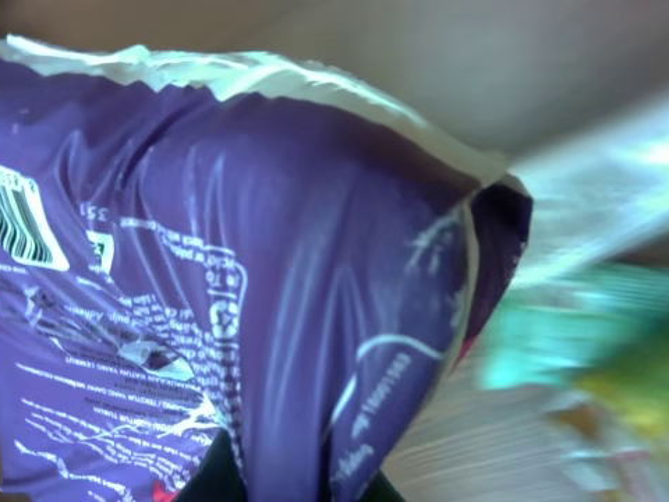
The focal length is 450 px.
Query: So how far away from us is point (567, 356) in this picture? No need to be exact.
Result: Its depth is about 11 inches.
Query: So how far away from us is point (551, 416) in this picture? No need to be exact.
Result: Its depth is about 11 inches.
Query: So how far away from us is point (640, 353) in this picture? No need to be exact.
Result: Its depth is about 9 inches.
Query: So how far away from us is point (641, 377) in this picture? No need to be exact.
Result: Its depth is about 9 inches.
